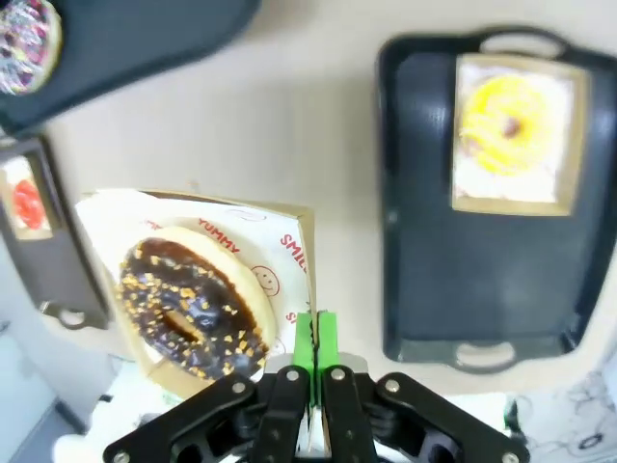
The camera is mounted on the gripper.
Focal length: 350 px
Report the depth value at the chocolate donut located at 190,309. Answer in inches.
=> about 5.6 in
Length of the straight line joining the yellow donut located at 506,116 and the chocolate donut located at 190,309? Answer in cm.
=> about 28.5 cm
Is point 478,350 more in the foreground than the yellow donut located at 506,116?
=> no
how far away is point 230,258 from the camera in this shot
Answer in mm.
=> about 130 mm
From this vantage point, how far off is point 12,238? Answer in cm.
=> about 54.4 cm
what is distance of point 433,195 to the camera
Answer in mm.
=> about 346 mm
